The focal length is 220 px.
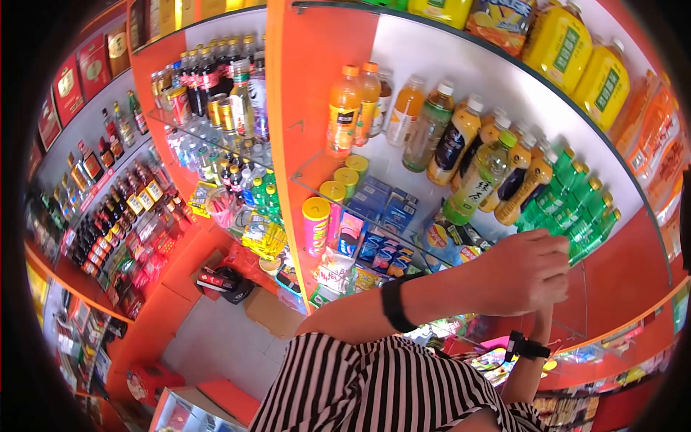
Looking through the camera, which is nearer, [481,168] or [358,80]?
[481,168]

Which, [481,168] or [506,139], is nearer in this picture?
[506,139]

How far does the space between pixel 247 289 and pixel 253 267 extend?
342mm

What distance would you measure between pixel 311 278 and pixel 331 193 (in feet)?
1.918

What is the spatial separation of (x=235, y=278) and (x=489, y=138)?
5.685 ft

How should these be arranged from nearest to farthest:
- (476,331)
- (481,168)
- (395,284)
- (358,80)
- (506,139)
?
(395,284) < (506,139) < (481,168) < (358,80) < (476,331)

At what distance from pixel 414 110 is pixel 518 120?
253 mm

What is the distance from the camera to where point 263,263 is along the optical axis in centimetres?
121.2

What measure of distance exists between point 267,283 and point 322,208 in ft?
4.206

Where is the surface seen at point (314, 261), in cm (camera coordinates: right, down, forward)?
(-21.1, 18.2, 97.3)

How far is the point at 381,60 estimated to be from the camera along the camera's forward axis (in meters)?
0.438

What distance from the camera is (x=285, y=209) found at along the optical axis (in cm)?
50.1

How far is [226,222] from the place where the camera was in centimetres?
101.8

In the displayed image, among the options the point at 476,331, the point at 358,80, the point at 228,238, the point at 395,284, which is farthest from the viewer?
the point at 228,238

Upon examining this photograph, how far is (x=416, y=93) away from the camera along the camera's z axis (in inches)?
17.22

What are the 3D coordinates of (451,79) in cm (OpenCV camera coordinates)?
(20.4, -32.2, 39.9)

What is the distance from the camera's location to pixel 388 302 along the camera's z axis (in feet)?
0.750

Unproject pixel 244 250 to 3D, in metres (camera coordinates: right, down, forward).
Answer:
(-0.907, 0.231, 1.528)

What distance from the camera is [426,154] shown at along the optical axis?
0.461 metres

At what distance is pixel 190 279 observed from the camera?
1.322m

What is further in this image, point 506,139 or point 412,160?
point 412,160

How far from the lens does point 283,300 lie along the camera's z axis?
1551 mm

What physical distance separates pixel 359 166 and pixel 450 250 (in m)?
0.378
